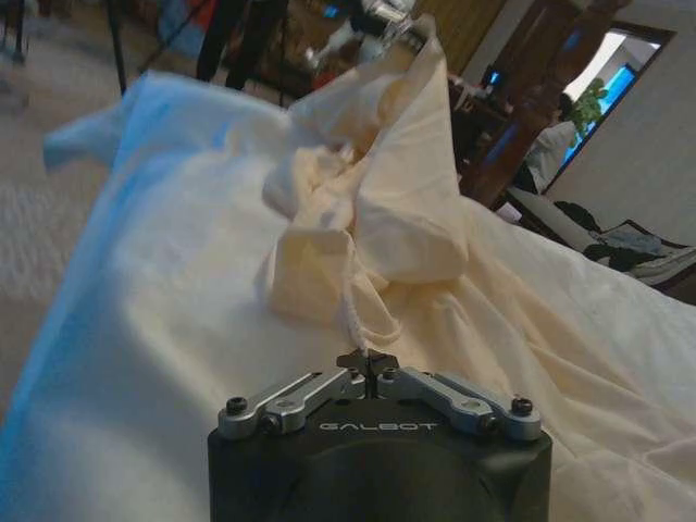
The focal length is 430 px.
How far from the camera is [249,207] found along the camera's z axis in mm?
372

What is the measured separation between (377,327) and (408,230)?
0.09 meters

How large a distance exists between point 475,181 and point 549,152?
10.185 feet

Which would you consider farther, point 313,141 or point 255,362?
point 313,141

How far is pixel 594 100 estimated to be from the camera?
4.25 m

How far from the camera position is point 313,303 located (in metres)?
0.28

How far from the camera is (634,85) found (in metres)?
3.94

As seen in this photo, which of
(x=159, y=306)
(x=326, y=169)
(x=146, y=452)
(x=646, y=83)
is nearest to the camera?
(x=146, y=452)

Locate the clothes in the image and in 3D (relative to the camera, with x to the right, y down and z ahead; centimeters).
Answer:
(402, 196), at (5.1, -5.9, 37.2)

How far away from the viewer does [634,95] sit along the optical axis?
3918 mm

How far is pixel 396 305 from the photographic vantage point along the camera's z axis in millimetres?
319

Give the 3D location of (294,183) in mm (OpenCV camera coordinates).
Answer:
(-46, -75, 394)

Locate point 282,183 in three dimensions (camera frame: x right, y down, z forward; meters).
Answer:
(-0.058, -0.075, 0.396)

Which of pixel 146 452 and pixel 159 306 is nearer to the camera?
pixel 146 452

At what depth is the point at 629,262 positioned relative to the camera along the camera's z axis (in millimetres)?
2952

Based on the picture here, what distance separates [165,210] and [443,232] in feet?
0.71

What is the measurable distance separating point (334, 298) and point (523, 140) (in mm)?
821

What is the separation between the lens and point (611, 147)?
3977mm
